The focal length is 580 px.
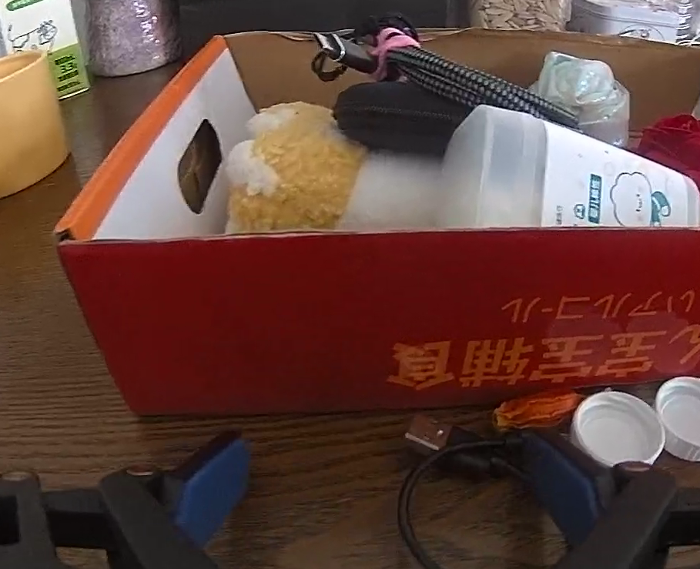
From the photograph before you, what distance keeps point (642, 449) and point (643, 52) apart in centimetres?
27.6

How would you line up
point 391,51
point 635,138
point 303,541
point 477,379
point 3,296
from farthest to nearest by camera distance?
1. point 635,138
2. point 3,296
3. point 391,51
4. point 477,379
5. point 303,541

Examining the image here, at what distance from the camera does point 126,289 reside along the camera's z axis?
0.475ft

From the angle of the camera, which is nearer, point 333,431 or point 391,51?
point 333,431

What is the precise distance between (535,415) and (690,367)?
60 millimetres

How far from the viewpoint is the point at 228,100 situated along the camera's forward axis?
0.992ft

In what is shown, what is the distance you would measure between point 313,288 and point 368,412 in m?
0.057

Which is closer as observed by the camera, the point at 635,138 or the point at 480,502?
the point at 480,502

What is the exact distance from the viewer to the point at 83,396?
194 millimetres

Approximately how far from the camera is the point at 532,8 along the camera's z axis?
489 mm

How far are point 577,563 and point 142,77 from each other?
1.859 feet

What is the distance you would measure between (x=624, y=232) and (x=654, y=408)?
0.226 ft

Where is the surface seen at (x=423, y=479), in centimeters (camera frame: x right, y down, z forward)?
(2.1, 5.7, 16.1)

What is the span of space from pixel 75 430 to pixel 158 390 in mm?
41

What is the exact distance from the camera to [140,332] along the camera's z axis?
0.155 meters

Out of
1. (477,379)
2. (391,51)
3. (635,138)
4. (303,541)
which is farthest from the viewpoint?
(635,138)

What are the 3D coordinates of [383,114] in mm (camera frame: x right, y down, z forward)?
(11, -61, 201)

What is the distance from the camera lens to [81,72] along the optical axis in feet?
1.623

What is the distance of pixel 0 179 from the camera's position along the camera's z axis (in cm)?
32.2

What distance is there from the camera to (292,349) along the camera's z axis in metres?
0.159

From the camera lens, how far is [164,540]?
0.242 ft

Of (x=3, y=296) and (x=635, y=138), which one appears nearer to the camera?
(x=3, y=296)

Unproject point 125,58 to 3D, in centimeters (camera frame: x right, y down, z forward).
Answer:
(-23.0, -22.9, 52.0)
